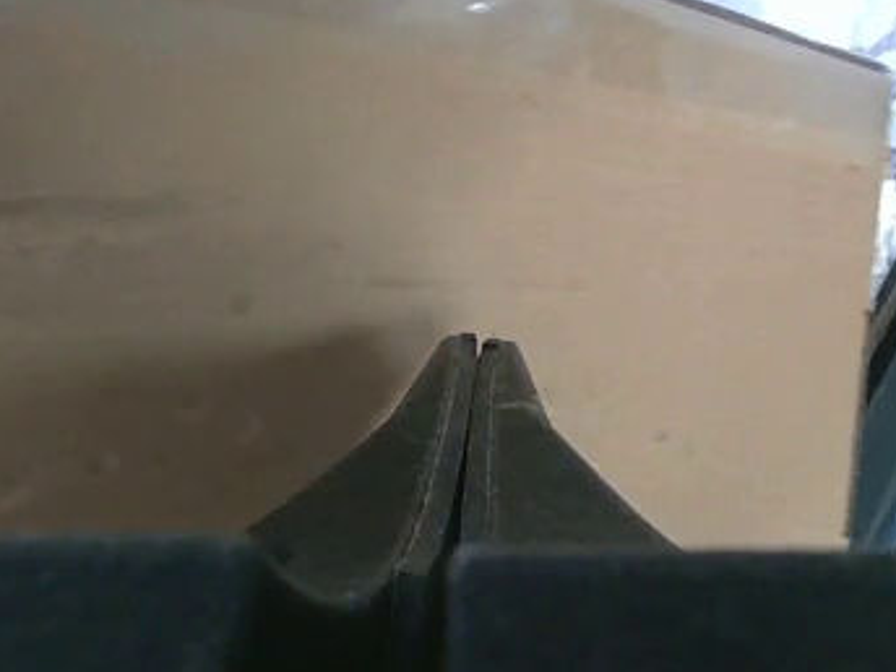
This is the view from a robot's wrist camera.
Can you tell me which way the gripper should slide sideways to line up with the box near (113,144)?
left
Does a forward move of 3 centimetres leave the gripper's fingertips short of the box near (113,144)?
nope
